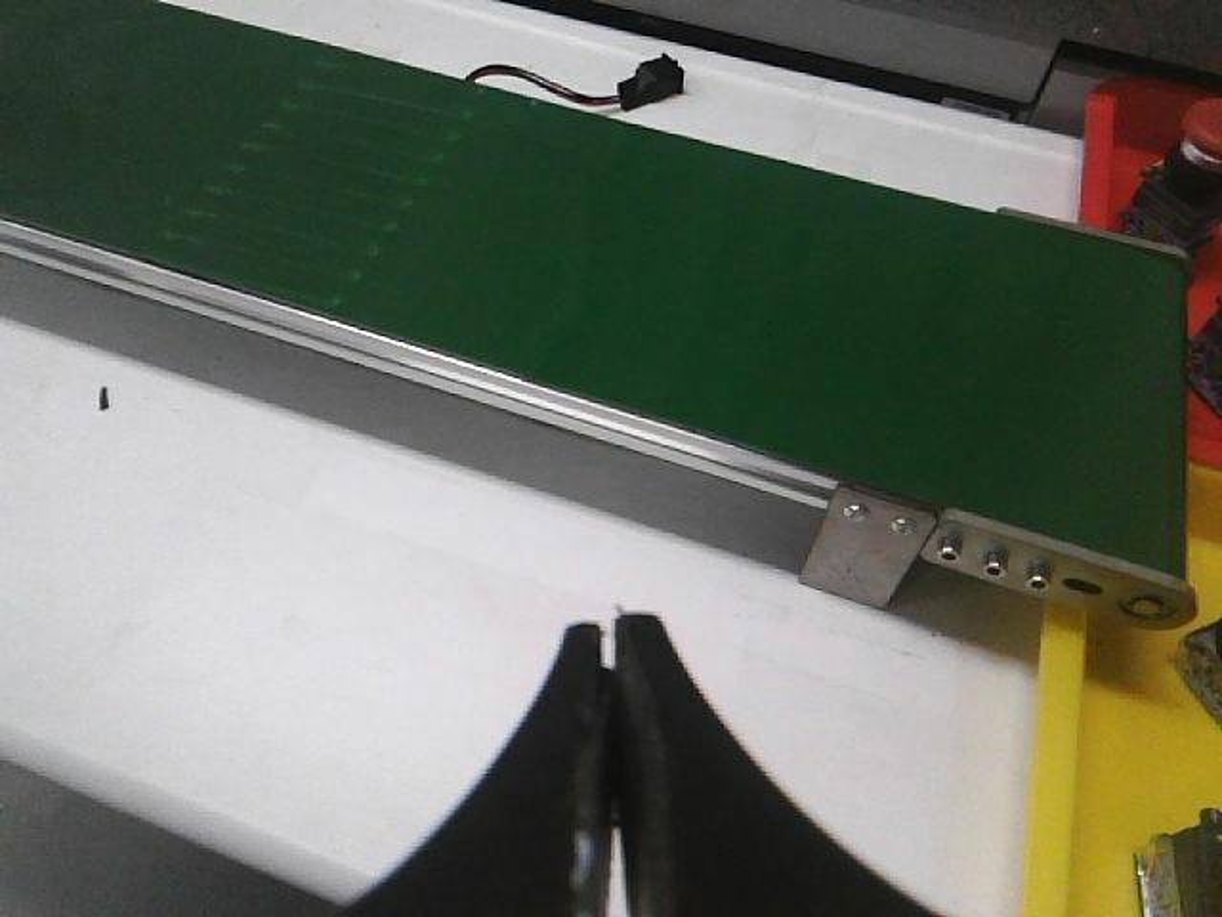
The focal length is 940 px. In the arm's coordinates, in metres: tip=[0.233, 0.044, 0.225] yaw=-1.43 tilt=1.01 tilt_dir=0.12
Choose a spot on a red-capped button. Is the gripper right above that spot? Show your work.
Red-capped button: pixel (1203, 119)
Where the gripper would land: below the picture
Offset right in the picture ≈ 0.264 m
Offset up in the picture ≈ 0.316 m
Picture right, in the arm's axes = (cos(yaw), sin(yaw)) = (cos(-1.43), sin(-1.43)) = (0.140, -0.990)
Picture up, in the arm's axes = (-sin(yaw), cos(yaw)) = (0.990, 0.140)
Move = offset right × picture right + offset up × picture up = 0.264 × (0.140, -0.990) + 0.316 × (0.990, 0.140) = (0.350, -0.217) m
New position = tip + move = (0.233, 0.044) + (0.350, -0.217) = (0.583, -0.173) m
Length of the move = √(0.350² + (-0.217)²) = 0.412 m
Lined up (within 0.02 m)? 0.412 ≥ 0.02, so no
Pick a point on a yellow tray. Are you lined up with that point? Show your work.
Yellow tray: pixel (1127, 772)
Where the gripper would land: below the picture
Offset right in the picture ≈ 0.181 m
Offset up in the picture ≈ 0.059 m
Picture right, in the arm's axes = (cos(yaw), sin(yaw)) = (cos(-1.43), sin(-1.43)) = (0.140, -0.990)
Picture up, in the arm's axes = (-sin(yaw), cos(yaw)) = (0.990, 0.140)
Move = offset right × picture right + offset up × picture up = 0.181 × (0.140, -0.990) + 0.059 × (0.990, 0.140) = (0.084, -0.171) m
New position = tip + move = (0.233, 0.044) + (0.084, -0.171) = (0.317, -0.127) m
Length of the move = √(0.084² + (-0.171)²) = 0.191 m
Lined up (within 0.02 m)? 0.191 ≥ 0.02, so no
